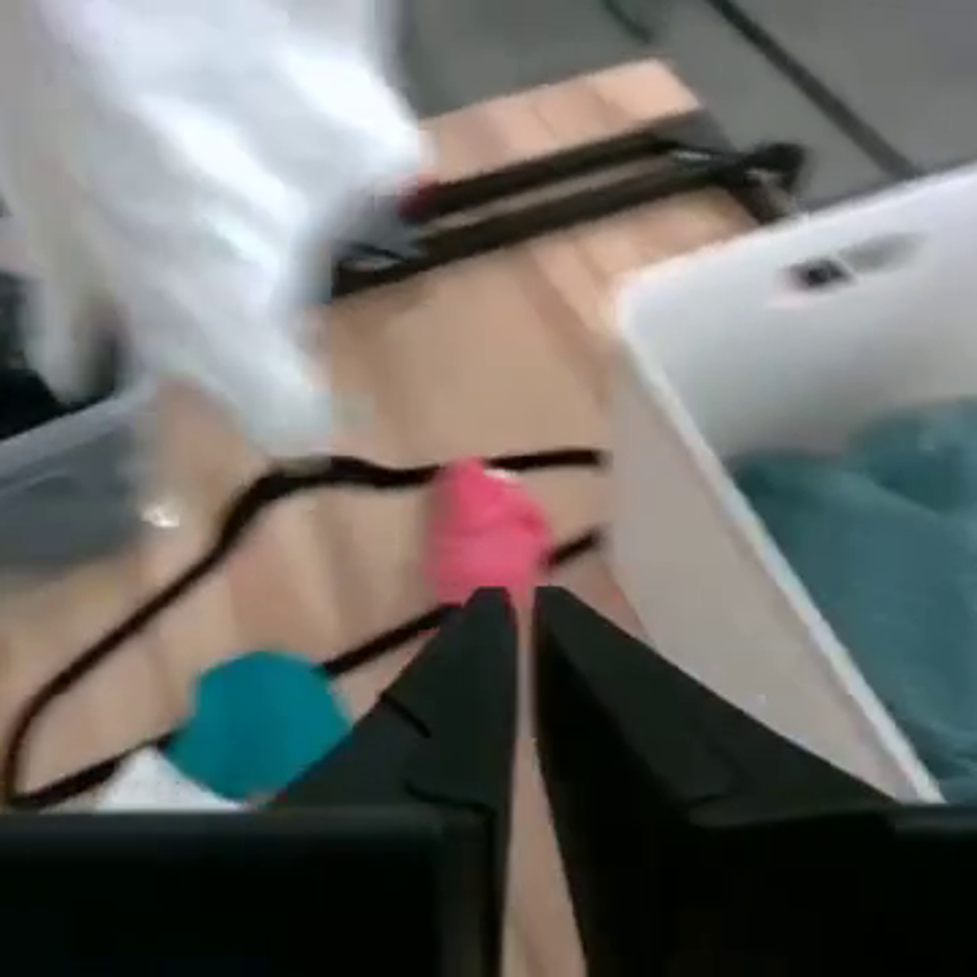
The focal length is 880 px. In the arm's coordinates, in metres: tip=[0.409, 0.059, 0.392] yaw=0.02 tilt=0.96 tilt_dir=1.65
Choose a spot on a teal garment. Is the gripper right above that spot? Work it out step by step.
Teal garment: at (264, 728)
Where the gripper would land: (546, 967)
Offset right in the image ≈ -0.151 m
Offset up in the image ≈ 0.116 m
Image right, in the arm's axes = (cos(yaw), sin(yaw)) = (cos(0.02), sin(0.02)) = (1.000, 0.020)
Image up, in the arm's axes = (-sin(yaw), cos(yaw)) = (-0.020, 1.000)
Move = offset right × image right + offset up × image up = -0.151 × (1.000, 0.020) + 0.116 × (-0.020, 1.000) = (-0.153, 0.113) m
New position = tip + move = (0.409, 0.059) + (-0.153, 0.113) = (0.256, 0.172) m
Length of the move = √((-0.153)² + 0.113²) = 0.190 m
Lined up (within 0.02 m)? 0.190 ≥ 0.02, so no
